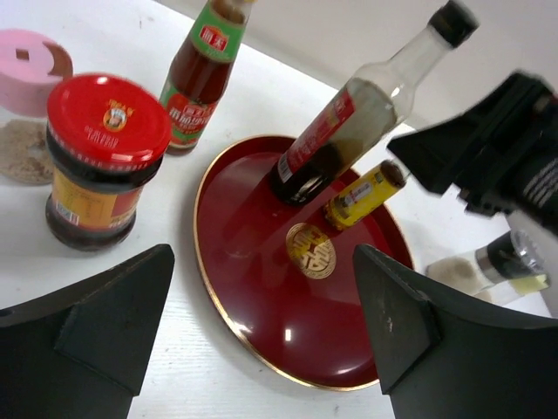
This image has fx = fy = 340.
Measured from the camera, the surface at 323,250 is 40.9 cm away.
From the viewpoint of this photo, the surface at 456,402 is 7.1 cm away.
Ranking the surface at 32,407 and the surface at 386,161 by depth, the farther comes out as the surface at 386,161.
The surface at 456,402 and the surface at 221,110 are 42.2 cm apart.
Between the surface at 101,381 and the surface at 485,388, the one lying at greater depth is the surface at 101,381.
